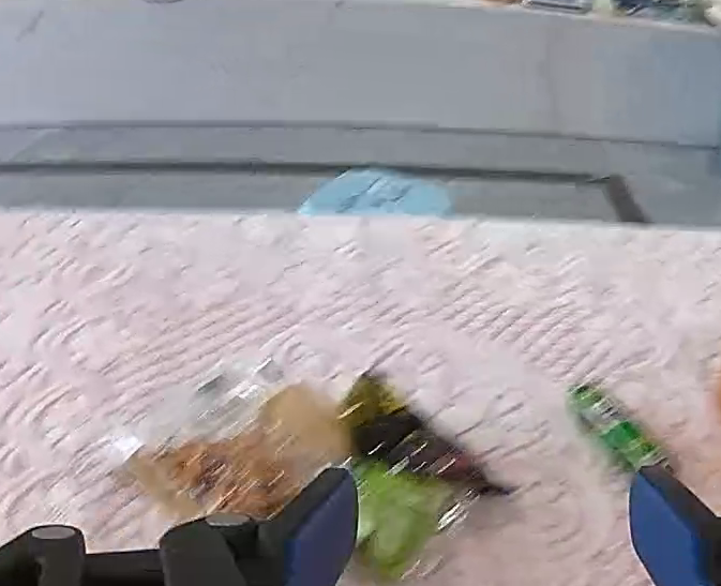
Input: between the spot at [61, 309] and the green packet at [399, 517] which is further from camera
Output: the spot at [61, 309]
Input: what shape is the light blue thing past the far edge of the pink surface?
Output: rounded, like a dome
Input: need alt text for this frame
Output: A blurry gripper view of several colourful items lying on a pale pink textured surface.
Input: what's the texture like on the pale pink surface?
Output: It has a raised pattern of wavy, curving ridges.
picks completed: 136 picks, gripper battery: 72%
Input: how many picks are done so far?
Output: 136 picks
